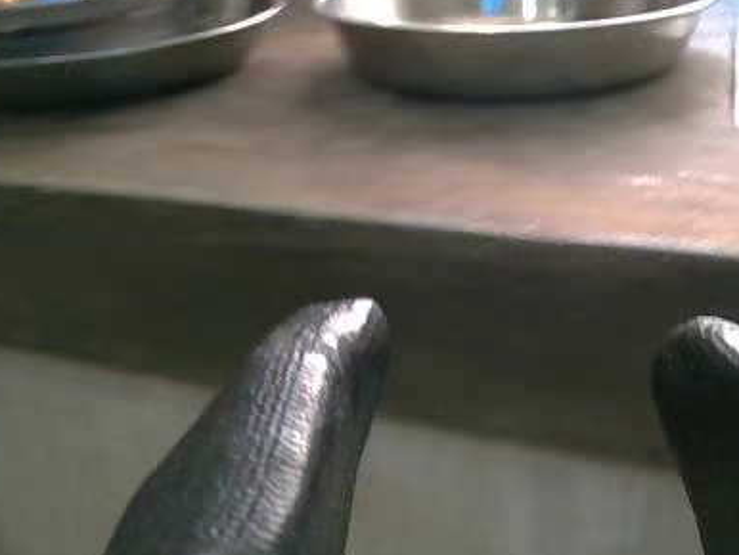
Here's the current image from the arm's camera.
How far is the spot at <498, 435> from me, looking through this camera, in mm? Roughly is fine. Tell me briefly.
Maybe 250mm.
How far is the spot at <301, 194> from me, looking through this camera, in mm? Roughly is fine. Tell me briefly.
Maybe 249mm.
How far is the spot at <182, 479> from me, looking through this camera, in mm? Roughly is fine. Tell me briefly.
Maybe 65mm.
How far is the spot at <209, 490> from me, looking through this camera, in mm? Roughly is fine. Tell me briefly.
Maybe 63mm.
